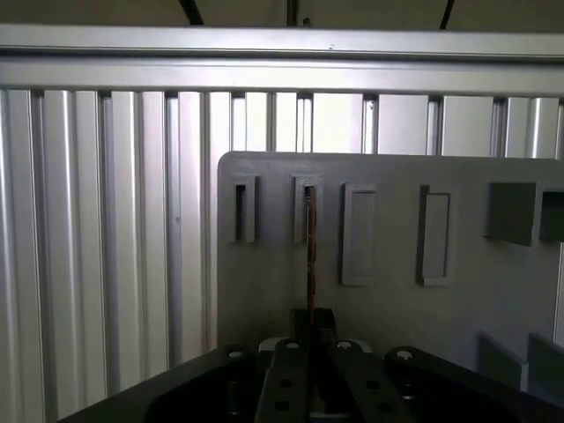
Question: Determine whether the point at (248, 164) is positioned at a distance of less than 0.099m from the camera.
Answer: No.

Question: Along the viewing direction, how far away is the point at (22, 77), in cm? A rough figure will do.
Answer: Roughly 20cm.

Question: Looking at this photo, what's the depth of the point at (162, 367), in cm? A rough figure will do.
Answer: Roughly 22cm.

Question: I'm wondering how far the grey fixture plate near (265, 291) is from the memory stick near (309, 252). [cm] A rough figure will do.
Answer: Roughly 4cm.

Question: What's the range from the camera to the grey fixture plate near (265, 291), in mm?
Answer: Roughly 208mm.

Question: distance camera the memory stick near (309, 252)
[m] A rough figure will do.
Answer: Roughly 0.19m.

